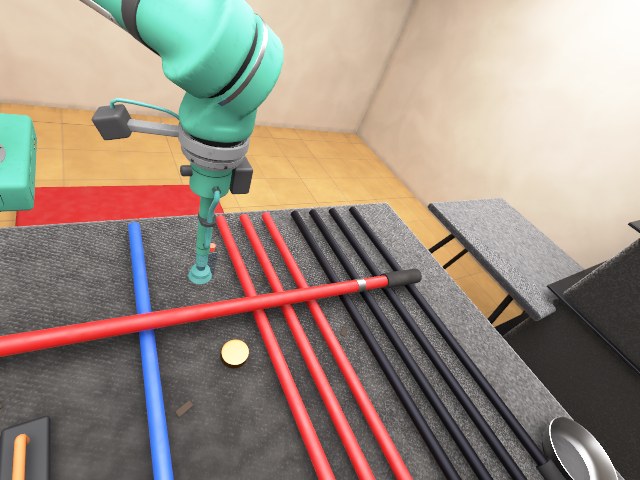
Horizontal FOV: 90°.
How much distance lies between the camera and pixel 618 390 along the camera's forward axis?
116.9 centimetres

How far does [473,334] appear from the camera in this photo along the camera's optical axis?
94.7 centimetres

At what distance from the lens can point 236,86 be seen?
0.868 feet

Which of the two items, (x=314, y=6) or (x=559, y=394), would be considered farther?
(x=314, y=6)

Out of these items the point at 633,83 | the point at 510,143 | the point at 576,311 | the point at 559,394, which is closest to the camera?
the point at 576,311

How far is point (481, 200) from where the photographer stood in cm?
181.9

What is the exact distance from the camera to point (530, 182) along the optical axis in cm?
219.2

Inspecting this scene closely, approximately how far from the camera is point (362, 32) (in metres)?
2.778

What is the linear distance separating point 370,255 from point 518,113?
1904mm

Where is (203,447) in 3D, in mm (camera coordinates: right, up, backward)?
(-196, -348, -541)

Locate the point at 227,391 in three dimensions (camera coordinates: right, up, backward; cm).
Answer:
(-17.6, -28.9, -61.4)

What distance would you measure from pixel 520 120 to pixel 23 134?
2.590m

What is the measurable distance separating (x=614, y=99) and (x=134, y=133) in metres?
2.983

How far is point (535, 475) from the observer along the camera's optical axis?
2.307ft

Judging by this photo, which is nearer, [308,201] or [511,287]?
[511,287]

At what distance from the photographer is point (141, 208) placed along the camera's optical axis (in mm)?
1749

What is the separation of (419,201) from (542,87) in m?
1.216

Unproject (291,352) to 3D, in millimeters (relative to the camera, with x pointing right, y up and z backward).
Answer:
(-63, -249, -714)

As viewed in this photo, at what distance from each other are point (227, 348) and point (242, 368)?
0.166 feet

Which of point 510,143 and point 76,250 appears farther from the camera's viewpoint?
point 510,143

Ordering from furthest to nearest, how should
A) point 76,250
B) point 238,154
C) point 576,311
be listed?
point 576,311 → point 76,250 → point 238,154

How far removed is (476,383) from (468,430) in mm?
135

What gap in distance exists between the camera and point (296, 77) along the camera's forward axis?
9.196ft
